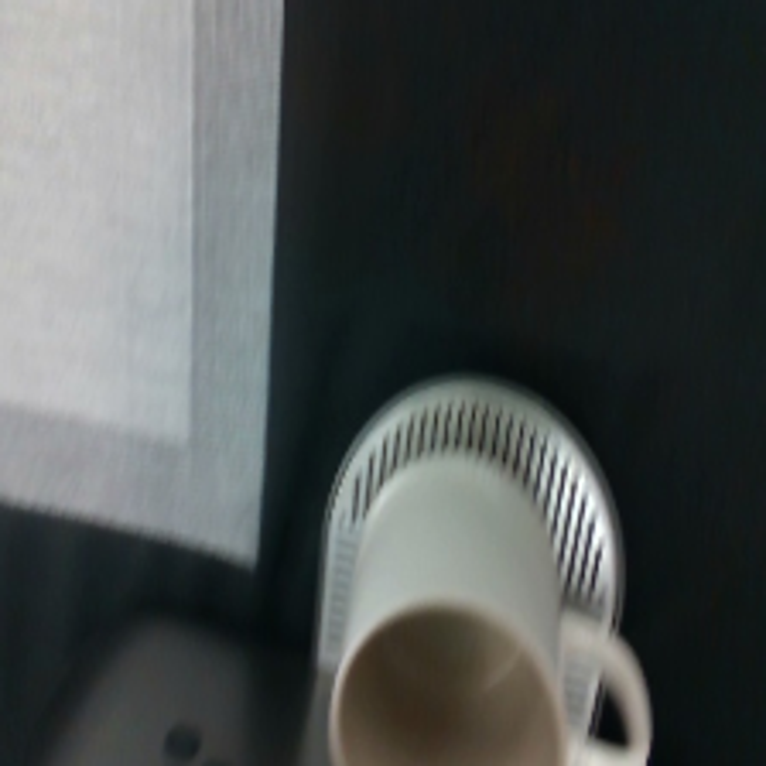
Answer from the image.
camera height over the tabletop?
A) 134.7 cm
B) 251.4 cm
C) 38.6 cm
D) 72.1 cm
C)
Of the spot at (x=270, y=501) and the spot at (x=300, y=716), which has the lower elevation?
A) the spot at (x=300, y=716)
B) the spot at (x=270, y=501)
B)
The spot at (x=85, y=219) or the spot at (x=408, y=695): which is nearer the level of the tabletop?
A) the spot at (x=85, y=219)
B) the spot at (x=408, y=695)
A)
